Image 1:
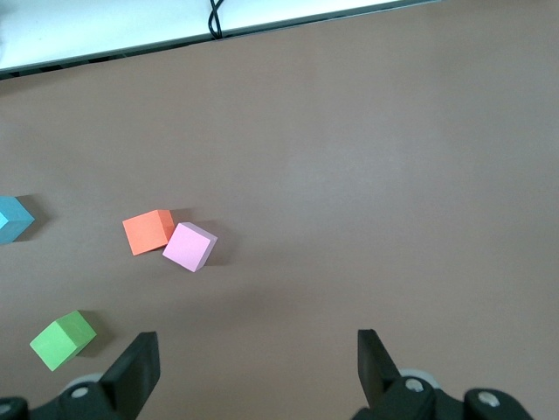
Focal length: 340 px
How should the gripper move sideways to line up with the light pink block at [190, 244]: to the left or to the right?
left
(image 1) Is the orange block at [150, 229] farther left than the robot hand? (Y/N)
Y
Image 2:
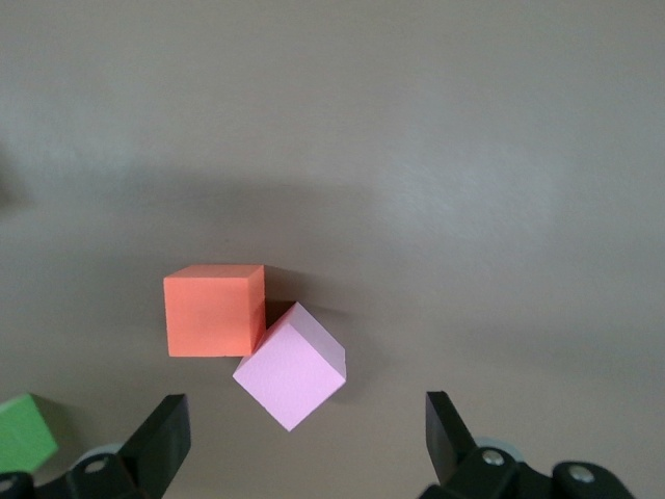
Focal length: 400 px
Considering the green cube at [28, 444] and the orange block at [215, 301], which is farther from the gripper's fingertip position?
green cube
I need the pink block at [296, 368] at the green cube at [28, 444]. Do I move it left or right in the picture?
left
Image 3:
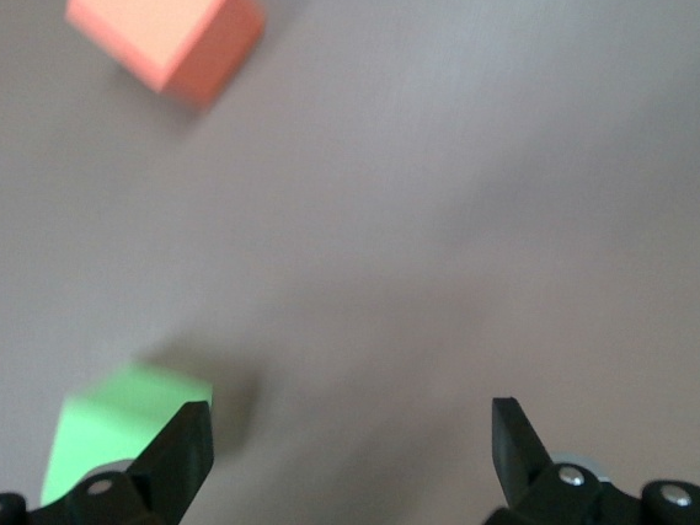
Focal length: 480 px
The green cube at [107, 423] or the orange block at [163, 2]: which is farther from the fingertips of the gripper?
orange block
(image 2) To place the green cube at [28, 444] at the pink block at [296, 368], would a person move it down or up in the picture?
up
